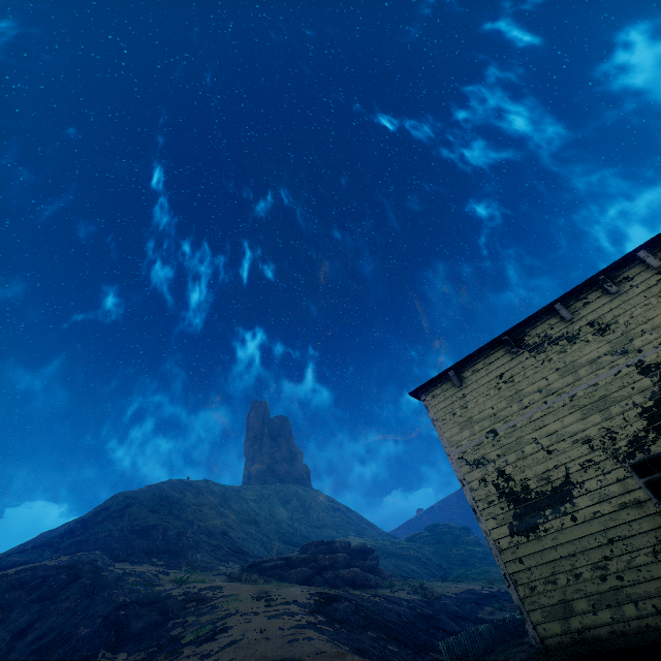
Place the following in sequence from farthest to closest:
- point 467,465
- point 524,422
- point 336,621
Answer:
point 336,621, point 467,465, point 524,422

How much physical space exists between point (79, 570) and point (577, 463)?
30.8 m

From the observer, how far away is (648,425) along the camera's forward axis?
666 cm

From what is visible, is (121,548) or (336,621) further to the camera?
(121,548)

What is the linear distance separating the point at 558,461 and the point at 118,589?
27.0 meters

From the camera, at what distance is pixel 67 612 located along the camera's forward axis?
778 inches

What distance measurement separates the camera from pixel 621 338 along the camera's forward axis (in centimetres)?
753

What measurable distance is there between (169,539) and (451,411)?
119ft

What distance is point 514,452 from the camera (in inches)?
318

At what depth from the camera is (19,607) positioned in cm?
2016

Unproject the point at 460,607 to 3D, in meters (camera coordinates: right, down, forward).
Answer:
(9.68, 20.71, 24.69)

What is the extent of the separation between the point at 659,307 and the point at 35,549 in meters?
49.0

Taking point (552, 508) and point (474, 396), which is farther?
point (474, 396)

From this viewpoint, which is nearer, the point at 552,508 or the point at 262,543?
the point at 552,508

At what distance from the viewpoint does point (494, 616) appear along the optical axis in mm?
24281

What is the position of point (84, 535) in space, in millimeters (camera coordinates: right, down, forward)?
(-25341, 21091, 34000)

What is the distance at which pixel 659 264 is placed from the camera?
7.50 meters

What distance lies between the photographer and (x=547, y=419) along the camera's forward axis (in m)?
7.88

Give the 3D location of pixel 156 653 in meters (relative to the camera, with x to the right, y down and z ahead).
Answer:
(-7.99, 14.82, 15.17)

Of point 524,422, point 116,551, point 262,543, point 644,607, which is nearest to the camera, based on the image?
point 644,607

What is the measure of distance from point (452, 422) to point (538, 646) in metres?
4.65

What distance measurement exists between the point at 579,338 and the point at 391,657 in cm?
1560

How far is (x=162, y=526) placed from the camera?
35.2 m
